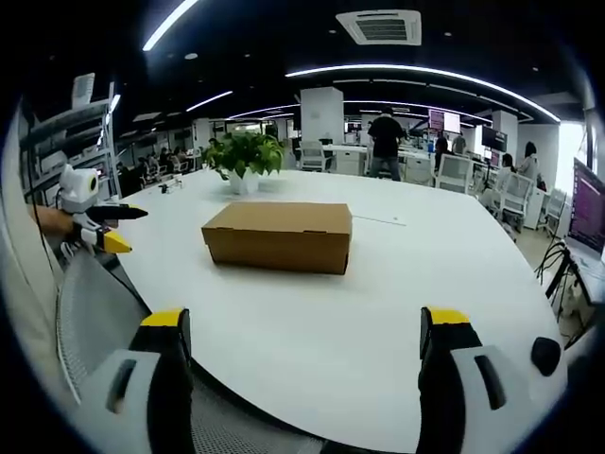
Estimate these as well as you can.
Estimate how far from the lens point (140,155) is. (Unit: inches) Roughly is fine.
179 in

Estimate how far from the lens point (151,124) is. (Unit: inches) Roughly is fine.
179 in

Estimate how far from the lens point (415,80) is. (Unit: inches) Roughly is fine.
136 in

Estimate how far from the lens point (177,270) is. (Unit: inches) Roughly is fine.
15 in

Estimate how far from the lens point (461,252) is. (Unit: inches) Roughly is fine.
16 in

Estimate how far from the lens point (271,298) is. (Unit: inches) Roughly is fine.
13 in

